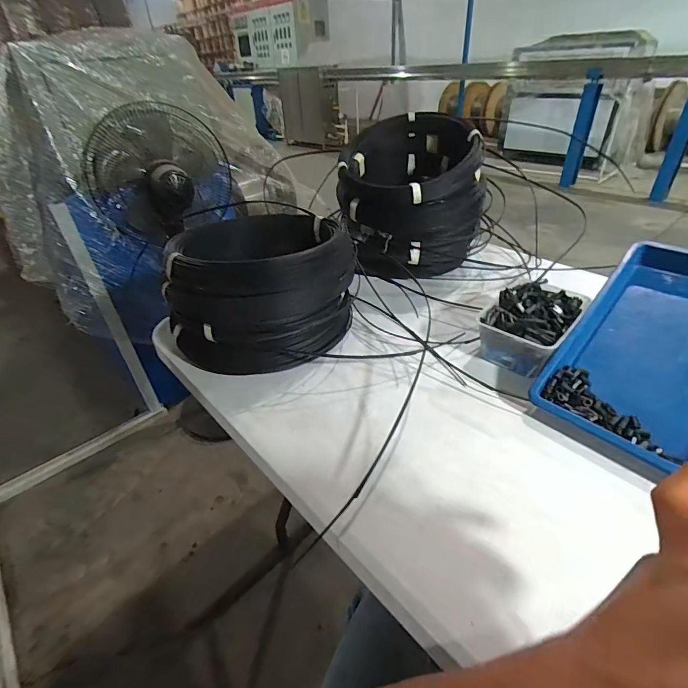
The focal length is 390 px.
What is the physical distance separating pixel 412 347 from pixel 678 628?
1.513 feet

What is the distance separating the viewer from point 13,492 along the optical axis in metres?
1.31

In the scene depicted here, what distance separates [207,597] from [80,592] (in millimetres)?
331

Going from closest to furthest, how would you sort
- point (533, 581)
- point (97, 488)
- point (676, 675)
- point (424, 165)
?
point (676, 675) < point (533, 581) < point (424, 165) < point (97, 488)

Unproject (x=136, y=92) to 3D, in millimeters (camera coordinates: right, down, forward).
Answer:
(-566, -686, 1072)

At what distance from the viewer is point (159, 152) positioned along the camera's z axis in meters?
1.17

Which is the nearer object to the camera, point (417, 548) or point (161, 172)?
point (417, 548)

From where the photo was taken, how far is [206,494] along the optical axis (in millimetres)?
1279

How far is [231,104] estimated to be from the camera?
4.299 ft

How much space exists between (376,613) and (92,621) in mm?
882

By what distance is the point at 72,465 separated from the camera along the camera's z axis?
1.41 m

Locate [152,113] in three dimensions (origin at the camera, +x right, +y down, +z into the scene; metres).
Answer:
(-0.544, -0.654, 1.114)

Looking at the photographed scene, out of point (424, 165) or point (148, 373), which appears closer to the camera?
point (424, 165)

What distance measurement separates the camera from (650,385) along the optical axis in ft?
1.67

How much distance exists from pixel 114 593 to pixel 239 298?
0.99 metres

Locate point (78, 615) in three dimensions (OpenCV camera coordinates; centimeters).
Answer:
(-68.0, 69.7, 100.8)

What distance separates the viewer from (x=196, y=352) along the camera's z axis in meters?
0.61

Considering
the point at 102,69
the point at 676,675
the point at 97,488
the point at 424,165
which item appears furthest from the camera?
the point at 97,488

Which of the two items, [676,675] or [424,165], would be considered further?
[424,165]

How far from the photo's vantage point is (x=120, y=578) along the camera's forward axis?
107.9cm

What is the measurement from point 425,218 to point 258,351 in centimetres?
39.0

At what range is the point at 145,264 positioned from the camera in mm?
1266

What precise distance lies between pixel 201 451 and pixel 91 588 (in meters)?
0.48
